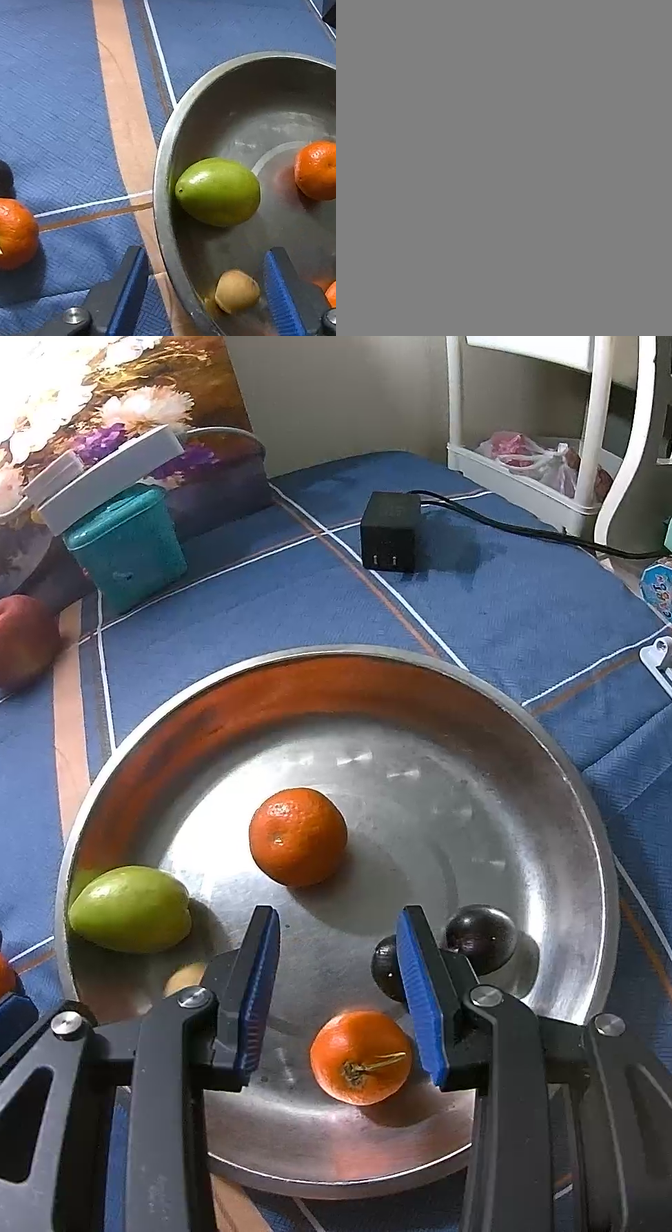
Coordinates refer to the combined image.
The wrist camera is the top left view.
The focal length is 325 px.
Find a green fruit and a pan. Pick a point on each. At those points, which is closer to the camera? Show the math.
Green fruit: pixel (217, 191), depth ≈ 16.0 cm
Pan: pixel (303, 66), depth ≈ 23.0 cm
Depths: 16.0 < 23.0
Closer: green fruit
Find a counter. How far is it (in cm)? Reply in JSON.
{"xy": [39, 87], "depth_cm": 19.3}
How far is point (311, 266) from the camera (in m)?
0.198
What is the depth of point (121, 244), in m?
0.170
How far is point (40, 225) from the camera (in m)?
0.162
